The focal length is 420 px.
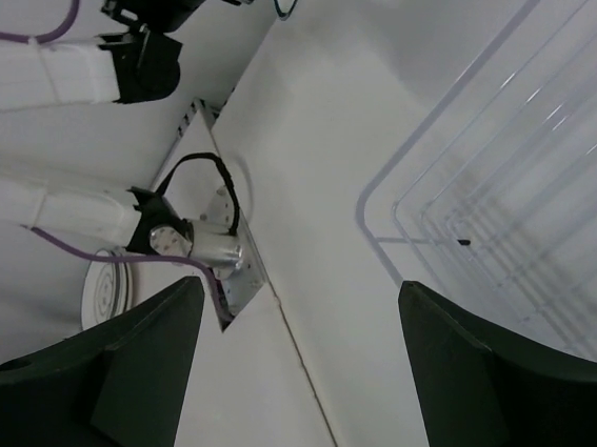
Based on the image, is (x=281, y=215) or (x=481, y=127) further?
(x=281, y=215)

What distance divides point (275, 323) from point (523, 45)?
15.64 inches

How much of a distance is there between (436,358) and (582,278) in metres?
0.241

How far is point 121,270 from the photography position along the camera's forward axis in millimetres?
877

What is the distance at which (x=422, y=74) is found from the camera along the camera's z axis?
417 millimetres

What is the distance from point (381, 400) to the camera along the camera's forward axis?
1.293 ft

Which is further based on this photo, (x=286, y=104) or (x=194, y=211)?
(x=194, y=211)

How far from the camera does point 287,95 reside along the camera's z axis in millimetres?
584

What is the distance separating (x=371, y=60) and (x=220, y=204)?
314 mm

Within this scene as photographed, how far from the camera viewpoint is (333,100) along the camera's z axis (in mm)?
511

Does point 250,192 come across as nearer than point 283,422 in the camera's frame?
No

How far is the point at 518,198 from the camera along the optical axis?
32.8 centimetres

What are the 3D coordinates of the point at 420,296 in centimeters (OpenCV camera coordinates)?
(3.7, 2.2, 12.5)

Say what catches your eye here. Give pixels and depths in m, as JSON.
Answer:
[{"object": "dish rack", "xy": [509, 185], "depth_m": 0.335}, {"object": "round white ringed disc", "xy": [101, 291], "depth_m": 0.928}]

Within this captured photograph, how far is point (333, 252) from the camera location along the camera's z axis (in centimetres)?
47.2

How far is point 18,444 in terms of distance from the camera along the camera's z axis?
0.057 m

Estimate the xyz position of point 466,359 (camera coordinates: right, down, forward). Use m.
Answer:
(0.037, 0.029, 0.088)

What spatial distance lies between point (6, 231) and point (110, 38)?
66.1 cm
